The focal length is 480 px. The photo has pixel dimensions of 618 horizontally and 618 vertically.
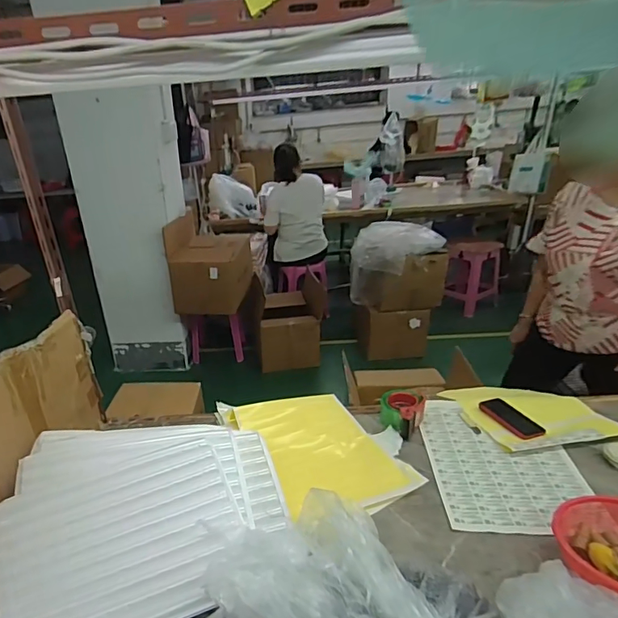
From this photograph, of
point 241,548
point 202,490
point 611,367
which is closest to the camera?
point 241,548

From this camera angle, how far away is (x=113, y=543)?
0.760m

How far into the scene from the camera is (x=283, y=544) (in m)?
0.679

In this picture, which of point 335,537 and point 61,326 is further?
point 61,326

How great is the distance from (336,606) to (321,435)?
0.641m

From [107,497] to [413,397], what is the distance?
874 mm

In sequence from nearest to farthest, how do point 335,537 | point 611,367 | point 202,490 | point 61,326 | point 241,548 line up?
point 241,548, point 335,537, point 202,490, point 61,326, point 611,367

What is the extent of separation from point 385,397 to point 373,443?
7.93 inches

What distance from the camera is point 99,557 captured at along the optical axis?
73.7cm

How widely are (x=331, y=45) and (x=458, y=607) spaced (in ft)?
2.549

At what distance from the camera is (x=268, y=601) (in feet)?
1.984

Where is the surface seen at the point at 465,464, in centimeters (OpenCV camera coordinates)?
(38.3, 40.0, 119.7)

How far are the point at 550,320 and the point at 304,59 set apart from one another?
1511mm

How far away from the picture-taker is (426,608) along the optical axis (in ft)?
2.178

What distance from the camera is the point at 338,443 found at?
125.2 centimetres

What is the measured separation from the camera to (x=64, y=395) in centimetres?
114.9

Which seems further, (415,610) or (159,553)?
(159,553)

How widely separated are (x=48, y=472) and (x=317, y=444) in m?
0.674

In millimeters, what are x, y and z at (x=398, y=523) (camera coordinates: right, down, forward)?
(193, 475, 1008)

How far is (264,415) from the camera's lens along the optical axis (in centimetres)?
127.0

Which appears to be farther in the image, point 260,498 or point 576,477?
point 576,477

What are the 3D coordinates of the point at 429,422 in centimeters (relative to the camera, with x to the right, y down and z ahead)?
(33.2, 33.6, 136.9)

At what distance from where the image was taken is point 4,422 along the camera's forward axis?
0.887 m
